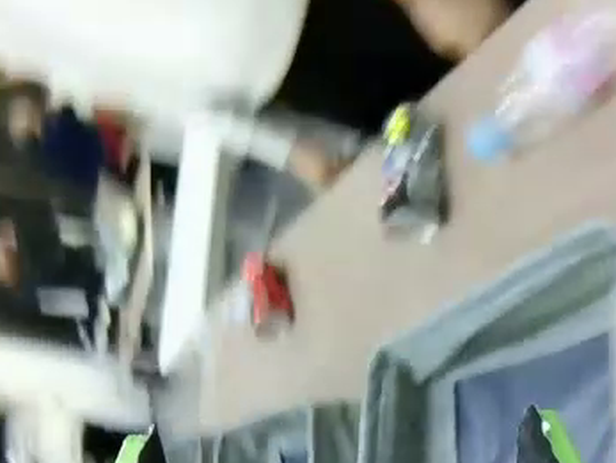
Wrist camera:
Find the distance between the spot at pixel (499, 215) and the camera.
(A) 322.0 centimetres (B) 92.9 centimetres (C) 172.9 centimetres (D) 49.9 centimetres
D
Out of the spot at pixel (503, 302) and the spot at pixel (331, 437), which one is the farther away?
(A) the spot at pixel (331, 437) (B) the spot at pixel (503, 302)
A
Who's farther from the camera here, the spot at pixel (0, 188) or the spot at pixel (334, 375)?
(A) the spot at pixel (334, 375) (B) the spot at pixel (0, 188)
B
I'd like the distance from the camera to the spot at pixel (224, 93).
(A) 33.0 centimetres (B) 81.1 centimetres (C) 51.7 centimetres (D) 127.1 centimetres
B
